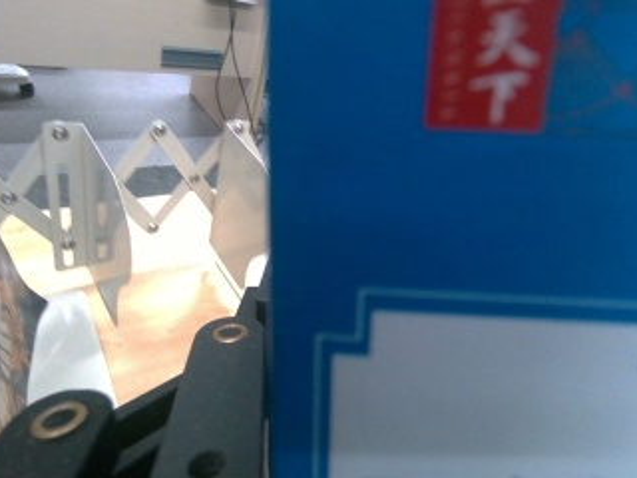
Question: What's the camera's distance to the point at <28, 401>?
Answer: 29.8 centimeters

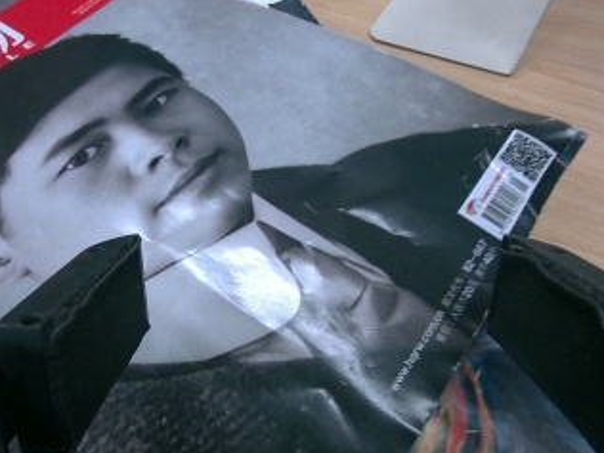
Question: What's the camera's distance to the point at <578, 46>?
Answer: 22.9 centimeters

